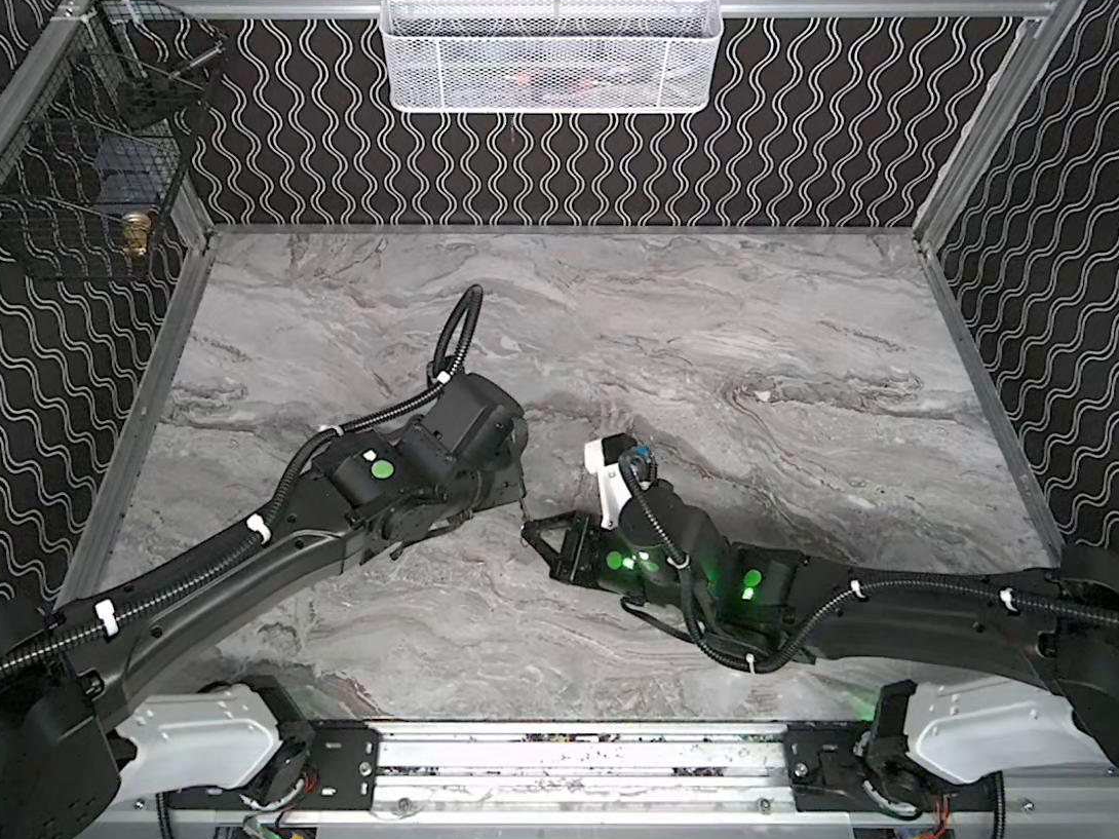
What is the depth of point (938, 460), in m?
0.976
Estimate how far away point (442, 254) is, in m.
1.196
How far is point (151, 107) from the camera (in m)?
0.930
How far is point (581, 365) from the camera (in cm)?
106.5
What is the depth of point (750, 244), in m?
1.212
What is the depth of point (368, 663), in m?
0.829
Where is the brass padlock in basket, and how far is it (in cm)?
(134, 225), 82.1 cm
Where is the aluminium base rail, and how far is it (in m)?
(512, 767), 0.771 m
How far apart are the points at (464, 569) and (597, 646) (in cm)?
17.2
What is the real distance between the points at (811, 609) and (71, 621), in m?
0.487
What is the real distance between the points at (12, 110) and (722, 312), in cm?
90.7
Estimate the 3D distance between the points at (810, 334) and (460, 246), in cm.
53.9
